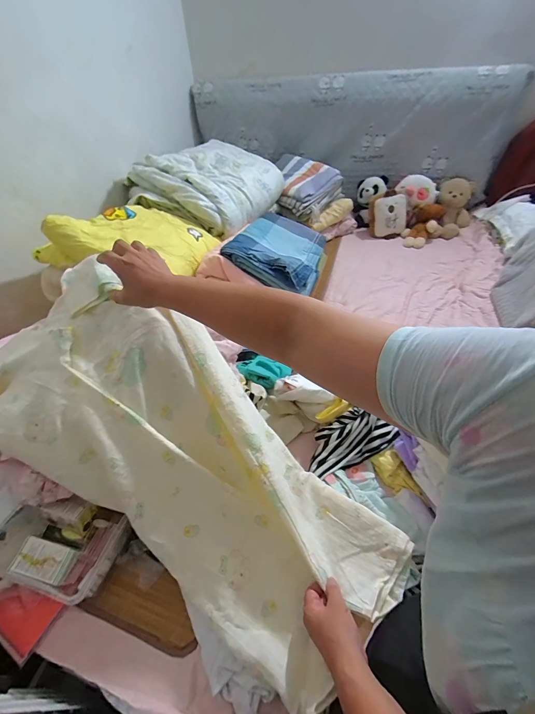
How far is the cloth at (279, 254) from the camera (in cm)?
97.2
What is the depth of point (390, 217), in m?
1.338
